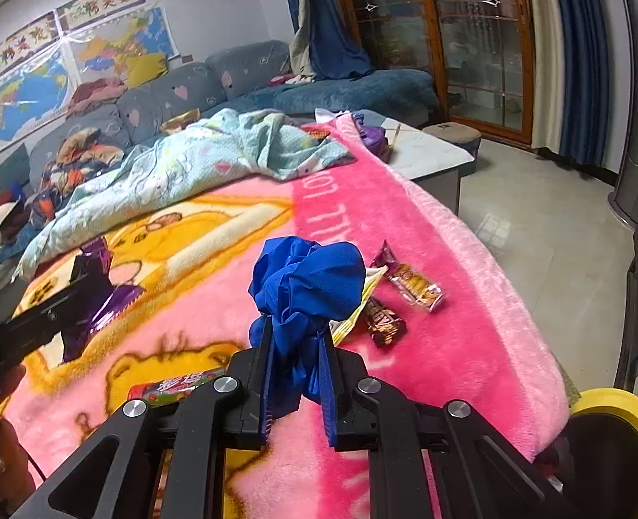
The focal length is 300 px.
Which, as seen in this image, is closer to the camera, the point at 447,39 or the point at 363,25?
the point at 447,39

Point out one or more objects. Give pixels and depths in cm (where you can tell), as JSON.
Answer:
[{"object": "tiled floor", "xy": [539, 199], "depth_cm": 120.1}, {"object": "purple wrapper", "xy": [94, 296], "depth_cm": 12.2}, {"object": "grey sofa", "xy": [183, 93], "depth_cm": 209.3}, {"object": "colourful candy tube", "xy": [176, 385], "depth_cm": 19.2}, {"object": "yellow-rimmed bin", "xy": [621, 435]}, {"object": "yellow packet", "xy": [354, 310]}]

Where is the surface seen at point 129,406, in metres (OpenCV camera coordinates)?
(-0.050, 0.040, 0.060)

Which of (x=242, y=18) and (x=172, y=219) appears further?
(x=242, y=18)

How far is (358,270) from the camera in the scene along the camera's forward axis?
115mm

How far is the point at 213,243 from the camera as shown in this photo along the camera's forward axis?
1.192 feet

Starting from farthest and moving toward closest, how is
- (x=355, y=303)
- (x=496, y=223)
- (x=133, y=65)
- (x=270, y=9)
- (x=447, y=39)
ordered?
(x=270, y=9) → (x=133, y=65) → (x=447, y=39) → (x=496, y=223) → (x=355, y=303)

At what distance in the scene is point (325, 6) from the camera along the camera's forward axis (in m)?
1.864

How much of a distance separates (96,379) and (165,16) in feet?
10.636

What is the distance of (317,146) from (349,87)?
4.533 feet

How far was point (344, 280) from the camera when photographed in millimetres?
112

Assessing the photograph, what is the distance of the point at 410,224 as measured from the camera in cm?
33.4

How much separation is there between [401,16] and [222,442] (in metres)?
2.784

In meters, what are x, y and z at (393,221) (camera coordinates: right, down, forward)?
(0.089, -0.044, 0.344)

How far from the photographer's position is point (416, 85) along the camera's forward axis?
1.765 meters

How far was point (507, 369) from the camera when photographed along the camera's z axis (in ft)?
0.591

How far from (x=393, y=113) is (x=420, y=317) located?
177.5cm

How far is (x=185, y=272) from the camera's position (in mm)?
334
